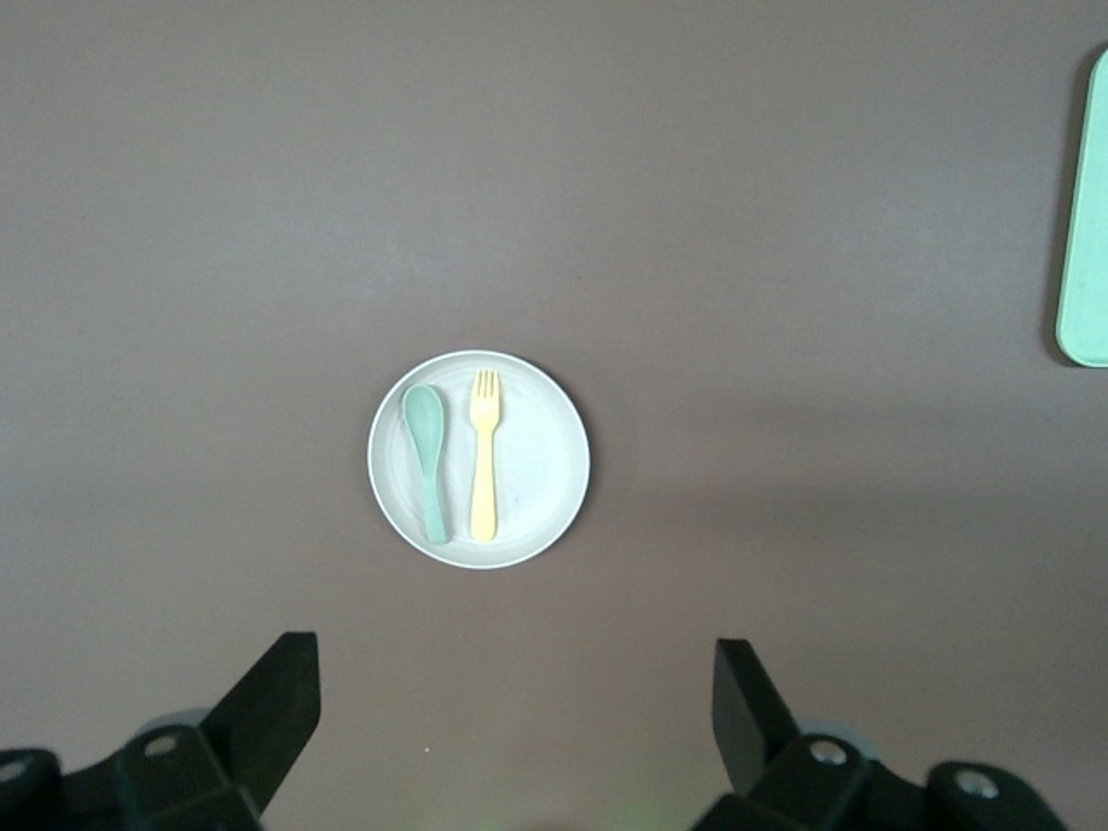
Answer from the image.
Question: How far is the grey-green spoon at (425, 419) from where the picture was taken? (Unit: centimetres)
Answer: 61.2cm.

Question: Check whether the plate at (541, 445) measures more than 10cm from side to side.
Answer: Yes.

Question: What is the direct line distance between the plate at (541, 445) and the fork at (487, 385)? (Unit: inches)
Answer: 2.9in.

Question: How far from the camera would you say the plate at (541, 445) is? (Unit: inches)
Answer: 24.3in.

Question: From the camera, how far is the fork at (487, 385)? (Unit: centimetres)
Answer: 60.8cm.

